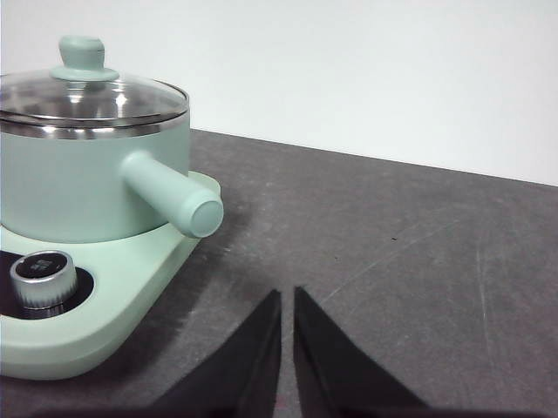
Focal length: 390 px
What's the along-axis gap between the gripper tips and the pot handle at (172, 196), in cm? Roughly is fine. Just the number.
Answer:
12
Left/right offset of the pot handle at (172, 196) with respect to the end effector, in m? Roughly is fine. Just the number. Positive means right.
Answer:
-0.07
